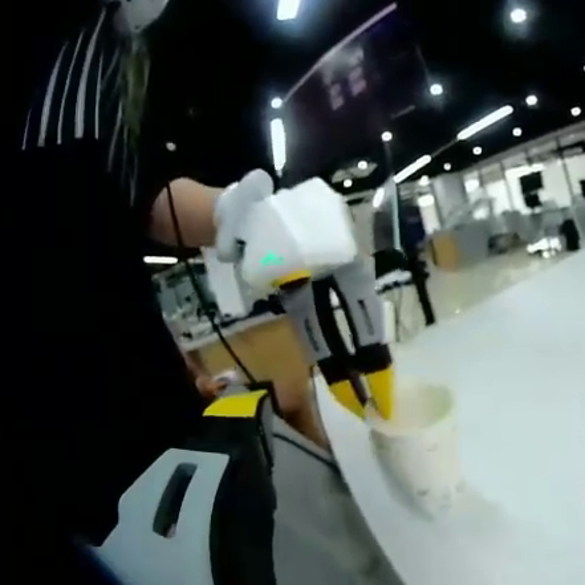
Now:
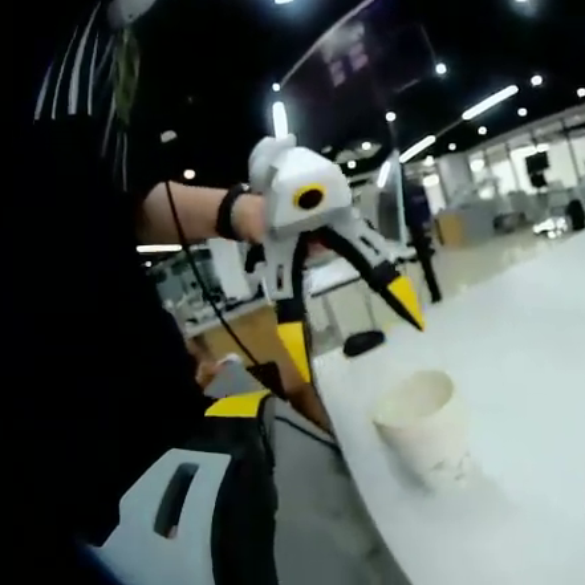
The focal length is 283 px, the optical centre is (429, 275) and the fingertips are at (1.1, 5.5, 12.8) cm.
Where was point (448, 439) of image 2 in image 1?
[447, 453]
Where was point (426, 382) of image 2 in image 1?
[425, 394]
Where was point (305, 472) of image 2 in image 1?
[304, 488]
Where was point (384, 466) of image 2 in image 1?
[382, 480]
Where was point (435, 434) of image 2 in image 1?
[435, 446]
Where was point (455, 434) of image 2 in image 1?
[454, 449]
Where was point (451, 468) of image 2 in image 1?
[449, 485]
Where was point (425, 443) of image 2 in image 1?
[424, 456]
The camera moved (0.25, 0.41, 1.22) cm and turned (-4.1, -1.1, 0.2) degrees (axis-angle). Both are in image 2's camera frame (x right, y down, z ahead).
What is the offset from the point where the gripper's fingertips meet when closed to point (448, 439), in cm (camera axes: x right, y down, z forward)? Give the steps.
Match in image 1: (447, 453)
Lens distortion: too large to triangulate
Estimated depth ≈ 18.6 cm
Right of the camera ≈ 1.4 cm
Down from the camera ≈ 12.3 cm
Offset = (right, down, depth) - fingertips = (1.4, 12.3, 18.6) - (1.1, 5.5, 12.8) = (0.3, 6.8, 5.8) cm
If I closed now, would that point be between the fingertips? no
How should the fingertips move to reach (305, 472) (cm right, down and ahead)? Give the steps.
Match in image 1: (304, 488)
Lens distortion: too large to triangulate
Estimated depth ≈ 21.9 cm
Right of the camera ≈ -12.9 cm
Down from the camera ≈ 20.5 cm
Offset = (right, down, depth) - fingertips = (-12.9, 20.5, 21.9) - (1.1, 5.5, 12.8) = (-14.0, 15.0, 9.1) cm
If I closed now, would that point be between the fingertips? no
